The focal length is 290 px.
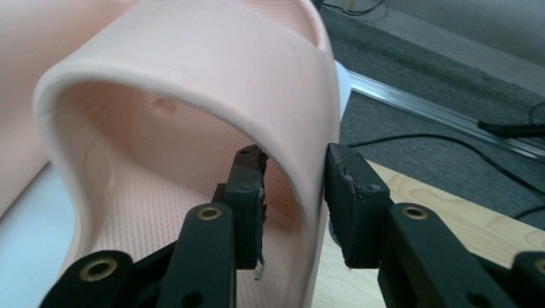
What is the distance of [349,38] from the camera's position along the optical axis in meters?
1.294

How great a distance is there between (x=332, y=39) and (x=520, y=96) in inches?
34.27

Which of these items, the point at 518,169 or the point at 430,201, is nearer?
the point at 430,201

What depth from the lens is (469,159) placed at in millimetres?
1106

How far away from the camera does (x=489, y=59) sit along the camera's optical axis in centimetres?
131.8

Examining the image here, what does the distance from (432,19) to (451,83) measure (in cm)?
35.5

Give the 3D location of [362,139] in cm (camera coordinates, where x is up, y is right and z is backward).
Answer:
(5.6, 34.7, -110.3)

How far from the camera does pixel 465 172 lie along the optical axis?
1.082 m

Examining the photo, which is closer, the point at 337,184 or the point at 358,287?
the point at 337,184

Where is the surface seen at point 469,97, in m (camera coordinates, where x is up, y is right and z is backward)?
(0.244, 0.853, -1.225)

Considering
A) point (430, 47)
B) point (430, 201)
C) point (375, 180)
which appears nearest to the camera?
point (375, 180)

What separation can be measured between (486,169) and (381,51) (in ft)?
2.124

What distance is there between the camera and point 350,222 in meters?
0.079

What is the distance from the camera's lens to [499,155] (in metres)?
1.126

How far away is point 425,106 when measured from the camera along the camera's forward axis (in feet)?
3.867

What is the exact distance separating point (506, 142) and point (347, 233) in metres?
1.419

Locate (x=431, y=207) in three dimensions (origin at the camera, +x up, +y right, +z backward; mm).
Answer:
(-62, 184, -328)

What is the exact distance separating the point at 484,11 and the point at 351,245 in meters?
1.622

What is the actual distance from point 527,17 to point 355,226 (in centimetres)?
165.7

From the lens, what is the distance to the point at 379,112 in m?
1.159

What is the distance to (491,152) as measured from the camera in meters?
1.128

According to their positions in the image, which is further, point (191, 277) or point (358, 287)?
point (358, 287)

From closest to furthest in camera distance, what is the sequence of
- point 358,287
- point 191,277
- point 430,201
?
point 191,277, point 358,287, point 430,201
